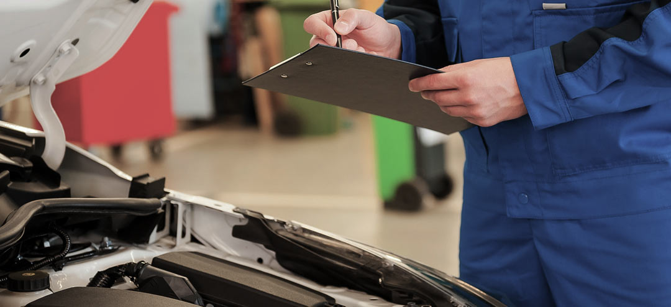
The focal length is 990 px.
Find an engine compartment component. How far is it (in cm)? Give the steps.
Location: (28, 281)
Opposite edges: (7, 282), (49, 280)
Size in pixels = sqrt((49 - 7)^2 + (282 - 280)^2) = 42 px
Actual size: about 5.4 cm
Distance = focal length * actual size / size in pixels = 990 * 5.4 / 42 = 127.3 cm
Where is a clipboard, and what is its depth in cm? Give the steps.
Location: (359, 84)
Opposite edges: (242, 82), (471, 125)
Size in pixels = sqrt((471 - 242)^2 + (125 - 82)^2) = 233 px
Actual size: about 31.5 cm
Distance = focal length * actual size / size in pixels = 990 * 31.5 / 233 = 133.8 cm
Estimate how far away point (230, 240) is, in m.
1.518
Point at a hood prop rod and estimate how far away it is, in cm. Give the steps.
Location: (45, 105)
Opposite edges: (48, 164), (62, 42)
Size in pixels = sqrt((62 - 48)^2 + (164 - 42)^2) = 123 px
Actual size: about 17.6 cm
Distance = focal length * actual size / size in pixels = 990 * 17.6 / 123 = 141.7 cm
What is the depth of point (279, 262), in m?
1.475
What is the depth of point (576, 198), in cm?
133.8
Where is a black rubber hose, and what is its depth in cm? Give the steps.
Location: (116, 274)
Opposite edges: (86, 284), (147, 263)
Size in pixels = sqrt((147 - 86)^2 + (284 - 263)^2) = 65 px
Actual size: about 8.7 cm
Distance = focal length * actual size / size in pixels = 990 * 8.7 / 65 = 132.5 cm
